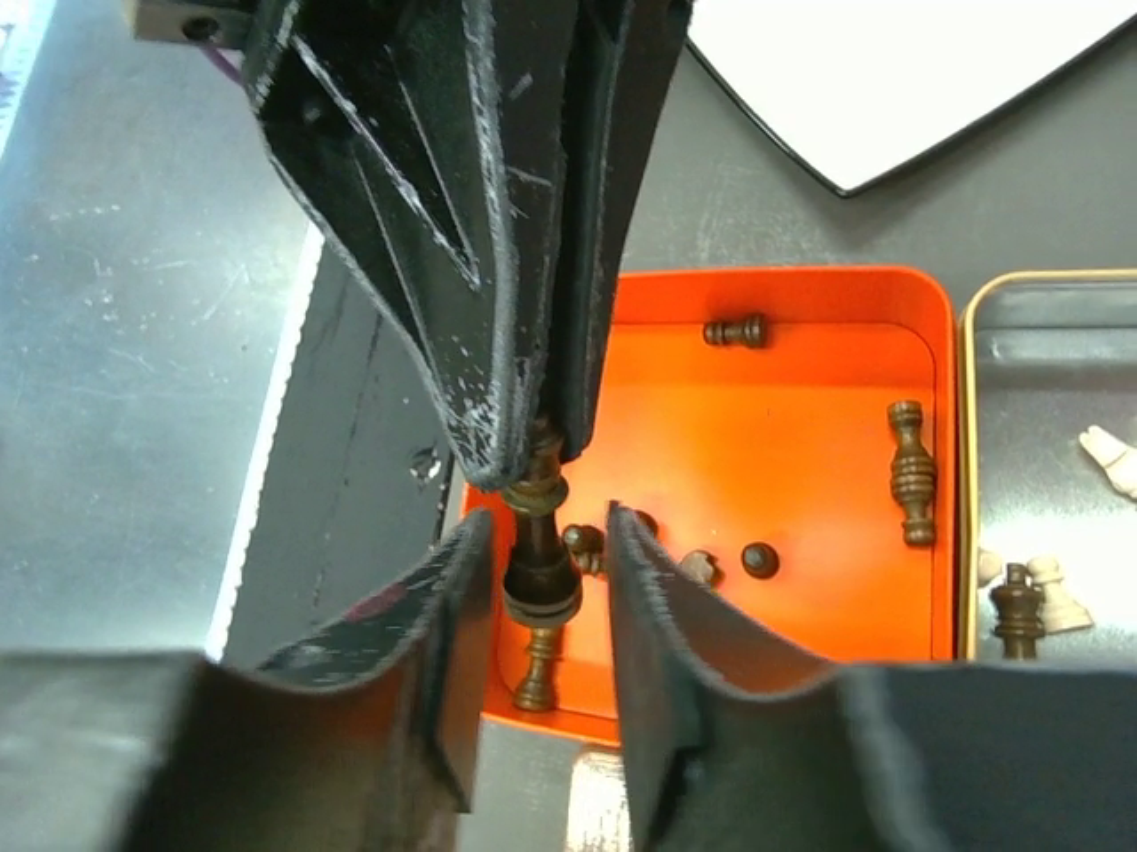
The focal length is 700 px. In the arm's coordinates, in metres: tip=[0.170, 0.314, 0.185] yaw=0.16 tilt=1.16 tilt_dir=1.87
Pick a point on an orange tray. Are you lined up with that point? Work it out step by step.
Orange tray: at (739, 444)
Going straight down, the gripper lands at: (550, 526)
Gap right in the image ≈ 0.032 m
Gap up in the image ≈ 0.058 m
Image right, in the arm's axes = (cos(yaw), sin(yaw)) = (cos(0.16), sin(0.16)) = (0.987, 0.159)
Image up, in the arm's axes = (-sin(yaw), cos(yaw)) = (-0.159, 0.987)
Move = gap right × image right + gap up × image up = 0.032 × (0.987, 0.159) + 0.058 × (-0.159, 0.987) = (0.022, 0.062) m
Target = tip + move = (0.170, 0.314) + (0.022, 0.062) = (0.192, 0.376) m
Length of the move = √(0.022² + 0.062²) = 0.066 m
Lined up (within 0.02 m)? 0.066 ≥ 0.02, so no
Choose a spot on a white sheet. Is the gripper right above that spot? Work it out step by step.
White sheet: at (862, 84)
Going straight down, the gripper lands at: (550, 526)
Gap right in the image ≈ 0.100 m
Gap up in the image ≈ 0.222 m
Image right, in the arm's axes = (cos(yaw), sin(yaw)) = (cos(0.16), sin(0.16)) = (0.987, 0.159)
Image up, in the arm's axes = (-sin(yaw), cos(yaw)) = (-0.159, 0.987)
Move = gap right × image right + gap up × image up = 0.100 × (0.987, 0.159) + 0.222 × (-0.159, 0.987) = (0.063, 0.235) m
Target = tip + move = (0.170, 0.314) + (0.063, 0.235) = (0.233, 0.549) m
Length of the move = √(0.063² + 0.235²) = 0.243 m
Lined up (within 0.02 m)? 0.243 ≥ 0.02, so no
